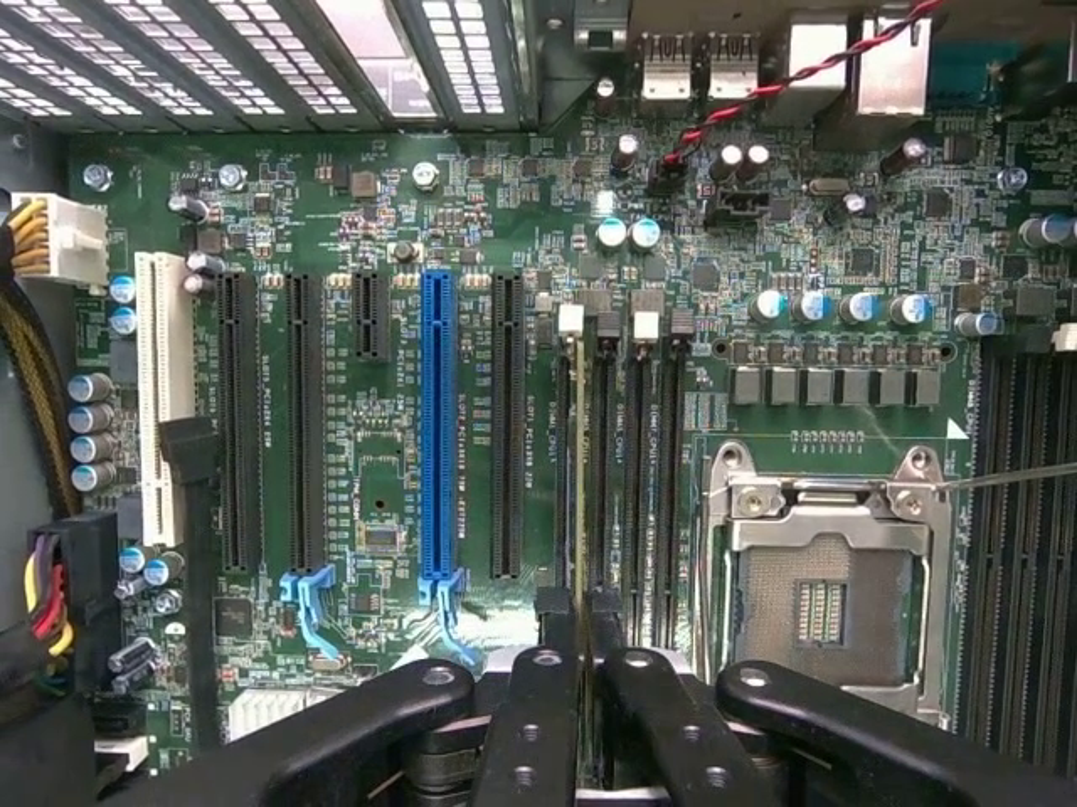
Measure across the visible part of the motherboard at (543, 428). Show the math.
True size ≈ 26.5 cm
Opposite edges: (110, 452), (978, 405)
Size in the image = sqrt((978 - 110)^2 + (452 - 405)^2) = 869 px
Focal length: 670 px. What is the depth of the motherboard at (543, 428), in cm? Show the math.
Depth = focal length * true size / size in the image = 670 * 26.5 / 869 = 20.4 cm
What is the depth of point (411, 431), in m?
0.203
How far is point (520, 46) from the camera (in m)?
0.146
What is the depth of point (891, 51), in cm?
16.2
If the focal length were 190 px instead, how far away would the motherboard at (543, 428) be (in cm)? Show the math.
Depth = focal length * true size / size in the image = 190 * 26.5 / 869 = 5.8 cm
